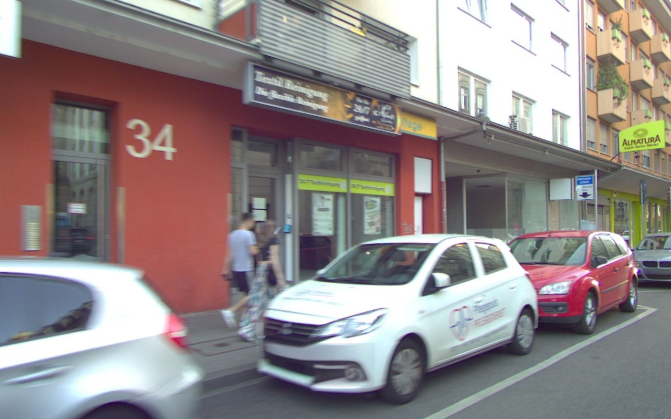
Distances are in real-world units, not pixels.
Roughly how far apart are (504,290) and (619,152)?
792 inches

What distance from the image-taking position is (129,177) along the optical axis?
6.97 meters

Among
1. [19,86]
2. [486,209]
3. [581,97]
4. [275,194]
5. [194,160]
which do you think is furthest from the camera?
[486,209]

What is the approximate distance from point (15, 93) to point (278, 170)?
5.03m

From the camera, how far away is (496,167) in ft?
53.5

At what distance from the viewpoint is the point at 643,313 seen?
8.72m

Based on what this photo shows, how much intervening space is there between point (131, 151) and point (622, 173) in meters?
22.4

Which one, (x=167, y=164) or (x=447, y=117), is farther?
(x=447, y=117)

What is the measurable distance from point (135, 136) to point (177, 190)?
107 cm

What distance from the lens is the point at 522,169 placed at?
57.9ft

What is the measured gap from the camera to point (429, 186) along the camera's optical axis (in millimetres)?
13194

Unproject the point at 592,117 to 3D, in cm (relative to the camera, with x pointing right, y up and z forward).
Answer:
(1199, 415, 2366)

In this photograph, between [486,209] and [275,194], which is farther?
[486,209]

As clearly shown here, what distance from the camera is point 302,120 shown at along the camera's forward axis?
380 inches

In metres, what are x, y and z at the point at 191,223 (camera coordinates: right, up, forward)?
(-2.42, -0.23, 7.76)

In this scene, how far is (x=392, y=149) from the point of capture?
39.5ft

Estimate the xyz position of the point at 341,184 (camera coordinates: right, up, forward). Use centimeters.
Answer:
(12, 53, 1071)

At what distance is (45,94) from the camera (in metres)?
6.15

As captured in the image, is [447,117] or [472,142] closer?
[447,117]

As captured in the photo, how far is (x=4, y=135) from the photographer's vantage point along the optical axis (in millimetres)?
5758

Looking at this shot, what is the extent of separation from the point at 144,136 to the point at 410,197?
23.5 feet

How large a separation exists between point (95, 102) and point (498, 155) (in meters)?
13.0

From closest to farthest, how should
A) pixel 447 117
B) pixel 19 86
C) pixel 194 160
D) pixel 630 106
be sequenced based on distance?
pixel 19 86 → pixel 194 160 → pixel 447 117 → pixel 630 106
